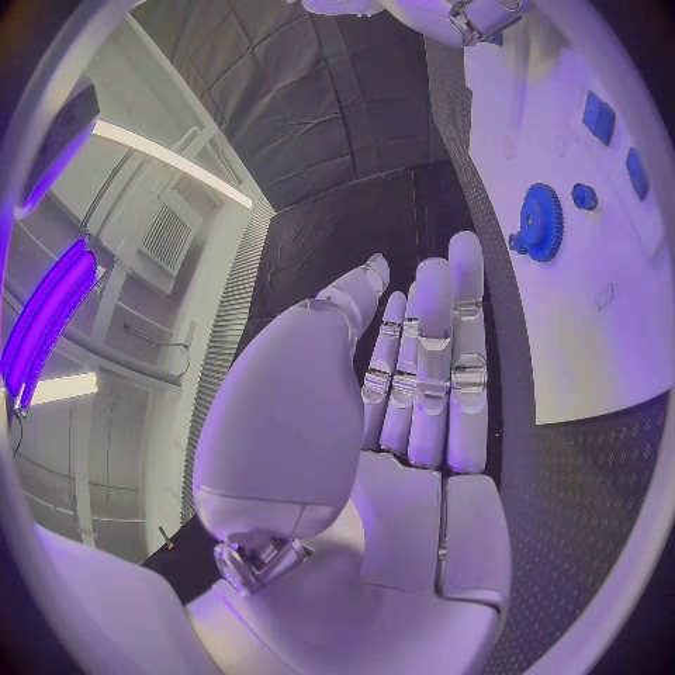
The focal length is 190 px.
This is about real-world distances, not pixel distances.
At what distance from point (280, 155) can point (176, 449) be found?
2.108 m

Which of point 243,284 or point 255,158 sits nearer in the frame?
point 255,158

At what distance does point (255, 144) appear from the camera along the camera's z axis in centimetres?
98.9

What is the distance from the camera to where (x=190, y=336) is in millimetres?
1593

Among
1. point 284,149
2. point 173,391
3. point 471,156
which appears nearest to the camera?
point 471,156

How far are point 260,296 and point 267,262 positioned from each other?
0.252 m

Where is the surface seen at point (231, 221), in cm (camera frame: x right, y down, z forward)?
(-137.3, -119.8, 204.8)

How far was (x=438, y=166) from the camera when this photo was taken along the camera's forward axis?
0.886 meters

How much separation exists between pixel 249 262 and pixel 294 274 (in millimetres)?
712

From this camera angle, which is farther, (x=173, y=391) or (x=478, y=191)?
(x=173, y=391)

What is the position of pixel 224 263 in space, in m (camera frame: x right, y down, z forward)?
(-1.265, -0.664, 1.834)

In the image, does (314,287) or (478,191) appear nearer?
(478,191)

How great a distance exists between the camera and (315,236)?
48.93 inches

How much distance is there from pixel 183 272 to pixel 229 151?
1543 millimetres

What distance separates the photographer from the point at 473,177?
0.826ft

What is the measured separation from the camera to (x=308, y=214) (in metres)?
1.359

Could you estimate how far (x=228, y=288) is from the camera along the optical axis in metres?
1.706

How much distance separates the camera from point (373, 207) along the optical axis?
3.432 feet

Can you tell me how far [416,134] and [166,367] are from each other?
262.0 centimetres

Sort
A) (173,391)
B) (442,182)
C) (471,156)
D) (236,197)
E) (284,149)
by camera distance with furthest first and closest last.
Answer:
1. (236,197)
2. (173,391)
3. (284,149)
4. (442,182)
5. (471,156)

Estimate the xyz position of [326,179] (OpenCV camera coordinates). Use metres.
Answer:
(-0.090, -0.941, 1.230)

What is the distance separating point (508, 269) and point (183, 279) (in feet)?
8.707

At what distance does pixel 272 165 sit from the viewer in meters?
1.150
